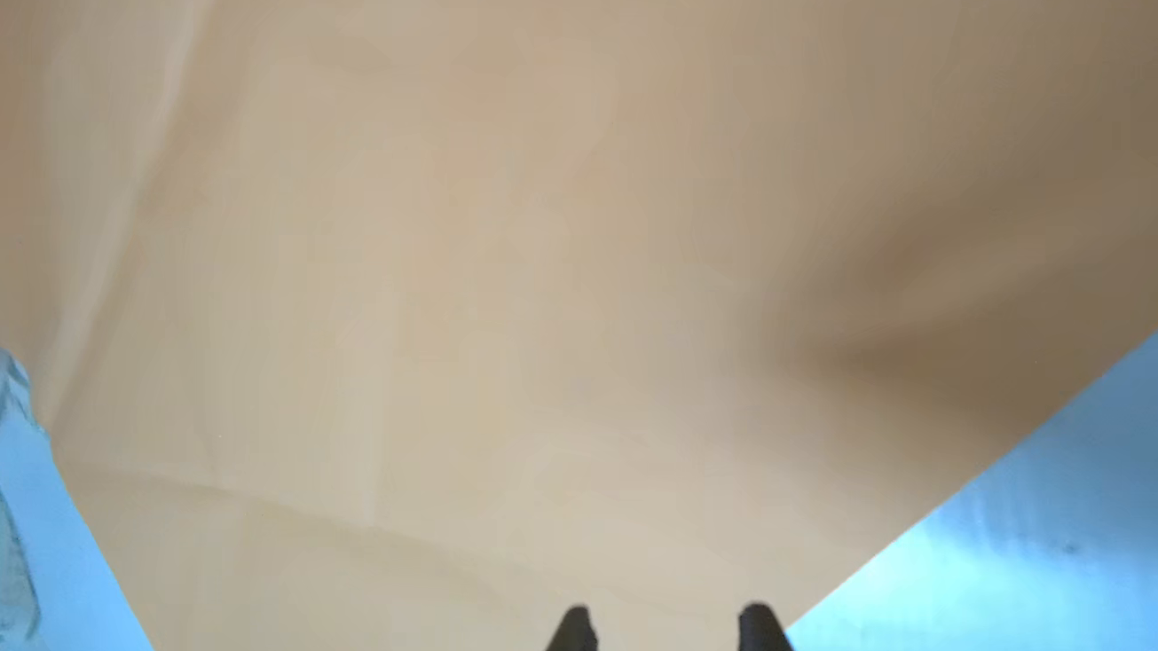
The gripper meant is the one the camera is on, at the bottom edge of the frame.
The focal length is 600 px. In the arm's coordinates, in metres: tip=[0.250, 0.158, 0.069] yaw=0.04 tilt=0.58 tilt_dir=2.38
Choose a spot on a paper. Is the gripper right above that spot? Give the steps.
Paper: pixel (657, 148)
Spot straight below the gripper: (759, 498)
Gap right in the picture ≈ -0.026 m
Gap up in the picture ≈ 0.083 m
Picture right, in the arm's axes = (cos(yaw), sin(yaw)) = (cos(0.04), sin(0.04)) = (0.999, 0.040)
Picture up, in the arm's axes = (-sin(yaw), cos(yaw)) = (-0.040, 0.999)
Move = gap right × picture right + gap up × picture up = -0.026 × (0.999, 0.040) + 0.083 × (-0.040, 0.999) = (-0.029, 0.082) m
Target = tip + move = (0.250, 0.158) + (-0.029, 0.082) = (0.221, 0.240) m
Distance to move = √((-0.029)² + 0.082²) = 0.087 m
Lined up (within 0.02 m)? 0.087 ≥ 0.02, so no
